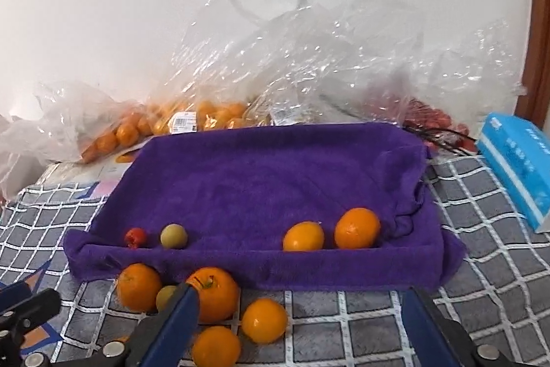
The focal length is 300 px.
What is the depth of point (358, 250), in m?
0.222
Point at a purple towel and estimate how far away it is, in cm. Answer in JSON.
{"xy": [236, 189], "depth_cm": 33.4}
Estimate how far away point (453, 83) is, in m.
0.396
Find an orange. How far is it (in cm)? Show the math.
Position in the image: (359, 225)
Opposite edges: (335, 228), (380, 228)
Apparent size = 380 - 335 = 45 px
True size: about 3.7 cm
Distance = focal length * true size / apparent size = 300 * 3.7 / 45 = 24.7 cm
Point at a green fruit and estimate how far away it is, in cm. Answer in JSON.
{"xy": [173, 236], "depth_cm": 26.1}
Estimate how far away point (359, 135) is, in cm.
36.8
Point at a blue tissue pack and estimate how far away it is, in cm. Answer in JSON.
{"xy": [545, 187], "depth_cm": 23.3}
